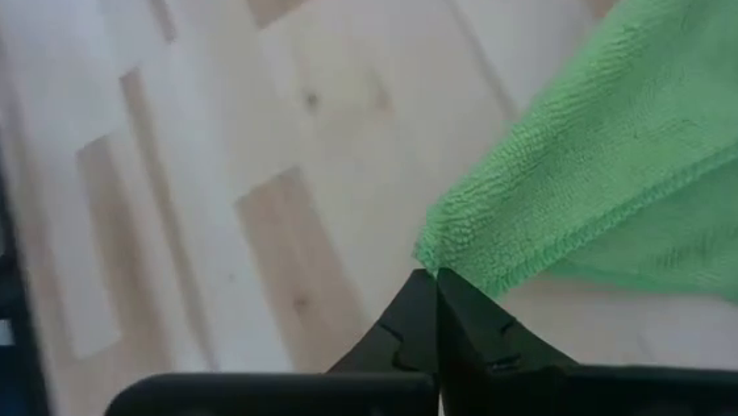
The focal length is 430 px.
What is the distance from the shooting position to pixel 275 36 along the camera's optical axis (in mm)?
212

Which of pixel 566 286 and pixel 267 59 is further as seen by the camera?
pixel 267 59

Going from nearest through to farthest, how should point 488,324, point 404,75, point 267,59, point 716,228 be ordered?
1. point 488,324
2. point 716,228
3. point 404,75
4. point 267,59

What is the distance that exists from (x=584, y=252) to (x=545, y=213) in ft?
0.075

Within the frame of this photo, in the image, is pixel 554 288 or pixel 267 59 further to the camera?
pixel 267 59

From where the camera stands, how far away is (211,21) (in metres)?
0.227

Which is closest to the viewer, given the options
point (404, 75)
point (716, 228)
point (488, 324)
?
point (488, 324)

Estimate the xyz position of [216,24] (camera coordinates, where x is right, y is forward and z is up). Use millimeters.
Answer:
(-79, 225, 96)

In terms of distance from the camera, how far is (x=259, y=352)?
19.2cm

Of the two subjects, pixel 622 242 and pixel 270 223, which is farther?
pixel 270 223

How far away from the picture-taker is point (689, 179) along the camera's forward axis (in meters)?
0.132

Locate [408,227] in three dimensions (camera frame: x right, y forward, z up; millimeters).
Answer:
(17, 177, -8)

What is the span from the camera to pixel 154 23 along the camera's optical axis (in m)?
0.240

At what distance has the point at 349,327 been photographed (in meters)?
0.180

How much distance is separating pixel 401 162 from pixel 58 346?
20.9 centimetres

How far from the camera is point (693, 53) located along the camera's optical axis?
0.137 metres

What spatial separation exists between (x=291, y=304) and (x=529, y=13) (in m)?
0.159

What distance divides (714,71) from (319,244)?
0.521 ft

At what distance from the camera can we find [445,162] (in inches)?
6.92

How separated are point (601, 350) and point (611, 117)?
0.082 meters

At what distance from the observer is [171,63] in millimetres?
232

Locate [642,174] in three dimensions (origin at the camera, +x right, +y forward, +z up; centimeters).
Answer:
(9.0, 13.7, 1.1)

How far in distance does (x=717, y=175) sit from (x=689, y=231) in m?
0.020
